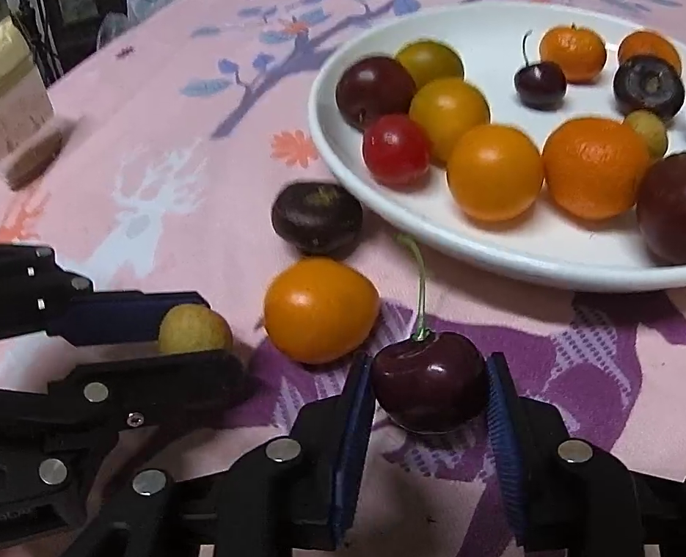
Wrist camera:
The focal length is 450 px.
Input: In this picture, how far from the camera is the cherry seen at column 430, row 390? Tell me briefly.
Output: It's about 4.1 inches away.
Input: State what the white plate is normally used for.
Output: Holding or serving food
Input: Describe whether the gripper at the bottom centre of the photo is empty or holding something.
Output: It is closed around a dark cherry with a green stem.
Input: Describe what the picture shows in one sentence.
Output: Two black grippers hold small fruits above a pink patterned tablecloth, next to a white plate of assorted small fruits.
